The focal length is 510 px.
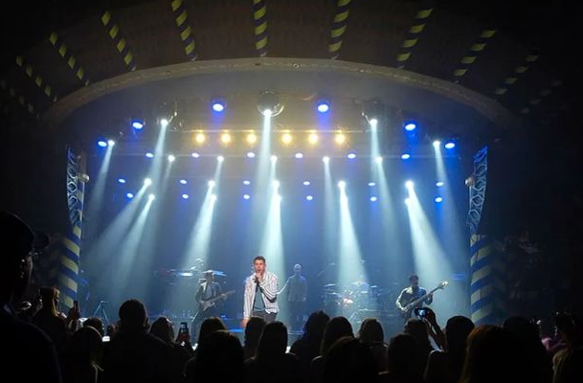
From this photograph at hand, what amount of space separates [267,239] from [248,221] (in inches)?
43.6

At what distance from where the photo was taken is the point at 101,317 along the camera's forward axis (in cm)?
1531

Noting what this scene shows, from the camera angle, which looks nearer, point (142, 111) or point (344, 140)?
point (142, 111)

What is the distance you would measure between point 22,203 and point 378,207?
13.9 meters

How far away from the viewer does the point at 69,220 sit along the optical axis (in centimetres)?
1160

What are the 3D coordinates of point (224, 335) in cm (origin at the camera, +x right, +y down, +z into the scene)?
(-34, 73, 258)

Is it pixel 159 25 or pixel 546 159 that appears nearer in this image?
pixel 159 25

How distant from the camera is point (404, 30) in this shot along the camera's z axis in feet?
28.8

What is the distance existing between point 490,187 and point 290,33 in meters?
5.84

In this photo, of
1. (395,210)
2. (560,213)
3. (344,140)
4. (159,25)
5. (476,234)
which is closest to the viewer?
(159,25)

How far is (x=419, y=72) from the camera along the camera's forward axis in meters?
9.89

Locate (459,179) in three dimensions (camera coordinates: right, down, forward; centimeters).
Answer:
(554, -39, 1694)

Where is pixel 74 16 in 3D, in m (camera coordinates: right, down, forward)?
(-3.37, -2.71, 7.86)

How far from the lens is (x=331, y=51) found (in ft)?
30.6

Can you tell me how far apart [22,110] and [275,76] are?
4939mm

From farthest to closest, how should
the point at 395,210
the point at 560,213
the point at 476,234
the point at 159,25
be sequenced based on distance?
the point at 395,210 → the point at 476,234 → the point at 560,213 → the point at 159,25

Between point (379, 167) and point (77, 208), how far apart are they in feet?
31.9

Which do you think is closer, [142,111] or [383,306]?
[142,111]

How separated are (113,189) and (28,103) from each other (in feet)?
31.0

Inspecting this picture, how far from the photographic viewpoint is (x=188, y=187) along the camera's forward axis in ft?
66.0

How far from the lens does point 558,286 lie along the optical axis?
33.8 ft

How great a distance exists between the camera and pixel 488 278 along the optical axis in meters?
11.9

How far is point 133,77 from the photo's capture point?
10.0m
